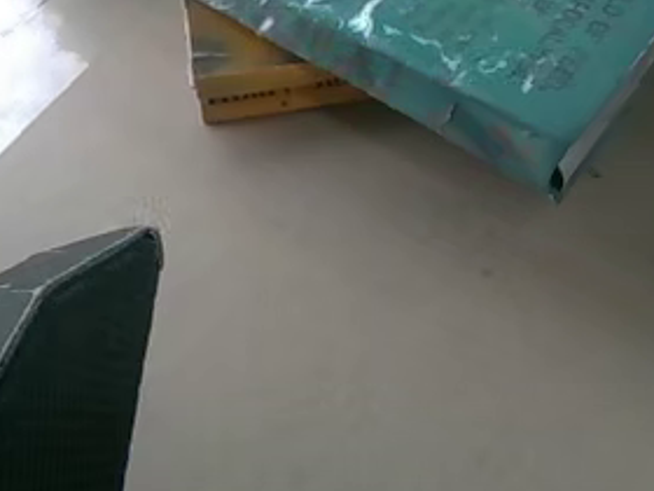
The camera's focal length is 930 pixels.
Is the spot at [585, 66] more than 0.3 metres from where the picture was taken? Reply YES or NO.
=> NO
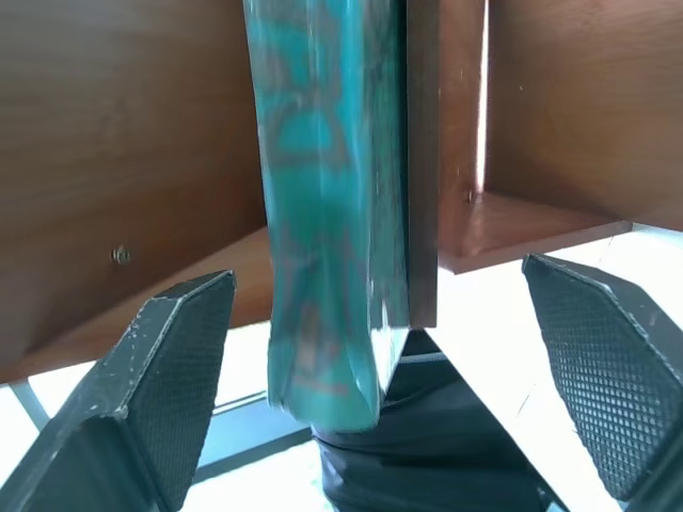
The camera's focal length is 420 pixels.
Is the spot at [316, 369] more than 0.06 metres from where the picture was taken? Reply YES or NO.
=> YES
